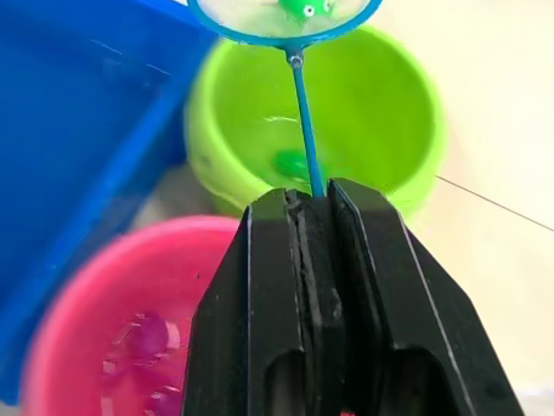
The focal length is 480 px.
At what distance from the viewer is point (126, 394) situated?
23.1 cm

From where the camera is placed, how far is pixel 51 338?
181 mm

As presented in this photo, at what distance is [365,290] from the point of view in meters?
0.063

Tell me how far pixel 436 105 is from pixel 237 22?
121 millimetres

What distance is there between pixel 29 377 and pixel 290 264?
6.02 inches

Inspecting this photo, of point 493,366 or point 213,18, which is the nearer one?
point 493,366

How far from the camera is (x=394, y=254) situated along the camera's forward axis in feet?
0.214

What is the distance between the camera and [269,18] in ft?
0.584

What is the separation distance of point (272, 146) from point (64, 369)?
166 mm

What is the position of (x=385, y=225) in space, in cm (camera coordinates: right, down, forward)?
(1.6, 0.2, 6.9)

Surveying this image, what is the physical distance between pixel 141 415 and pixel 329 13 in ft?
0.650

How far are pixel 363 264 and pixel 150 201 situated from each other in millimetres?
231

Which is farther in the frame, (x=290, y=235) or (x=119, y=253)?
(x=119, y=253)

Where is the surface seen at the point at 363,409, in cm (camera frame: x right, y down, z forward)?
(1.2, 2.7, 6.5)

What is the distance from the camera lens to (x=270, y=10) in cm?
18.0

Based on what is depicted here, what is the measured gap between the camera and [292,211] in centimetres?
7.7

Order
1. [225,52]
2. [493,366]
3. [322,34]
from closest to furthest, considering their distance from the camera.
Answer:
[493,366], [322,34], [225,52]

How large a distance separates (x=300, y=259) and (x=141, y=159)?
0.170 m

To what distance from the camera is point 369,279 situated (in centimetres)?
6.3

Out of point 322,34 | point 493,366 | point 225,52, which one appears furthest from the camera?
point 225,52

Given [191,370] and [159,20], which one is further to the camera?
[159,20]

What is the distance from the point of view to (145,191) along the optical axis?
0.263 metres

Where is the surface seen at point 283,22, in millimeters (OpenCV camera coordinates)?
(3, -71, 178)
